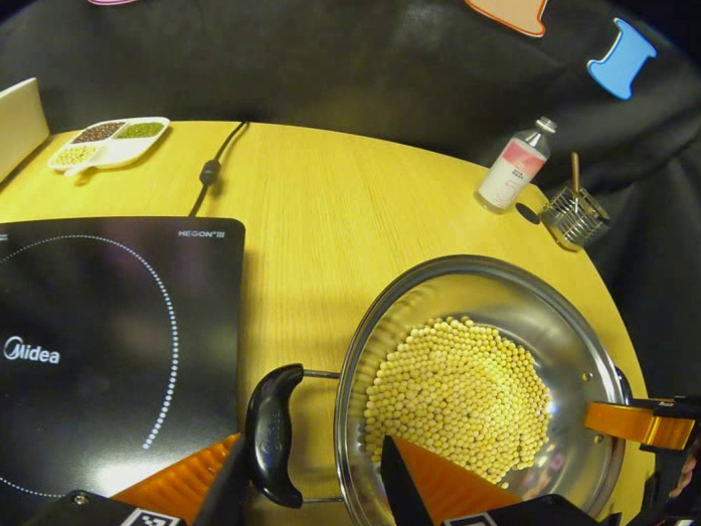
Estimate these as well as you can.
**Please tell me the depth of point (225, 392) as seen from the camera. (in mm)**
140 millimeters

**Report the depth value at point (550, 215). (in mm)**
463 millimeters

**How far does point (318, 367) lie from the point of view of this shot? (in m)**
0.211 meters

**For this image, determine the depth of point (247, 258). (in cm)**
26.2 centimeters

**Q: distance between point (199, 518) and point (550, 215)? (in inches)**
23.0 inches

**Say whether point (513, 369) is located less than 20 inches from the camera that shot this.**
Yes

